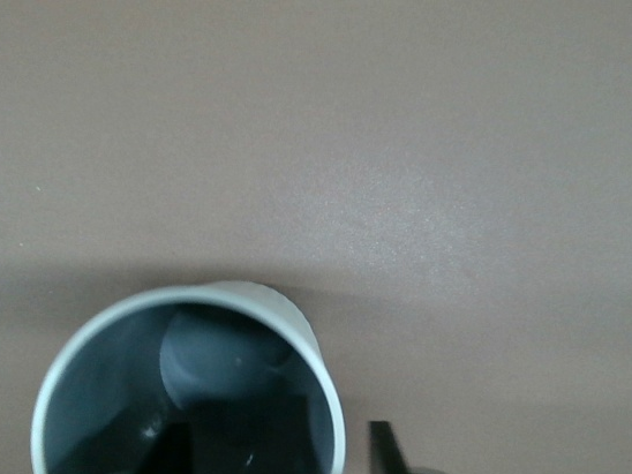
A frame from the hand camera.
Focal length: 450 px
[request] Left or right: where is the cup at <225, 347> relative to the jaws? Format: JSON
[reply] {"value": "left"}
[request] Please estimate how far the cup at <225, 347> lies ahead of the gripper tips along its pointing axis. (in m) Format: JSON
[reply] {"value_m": 0.04}
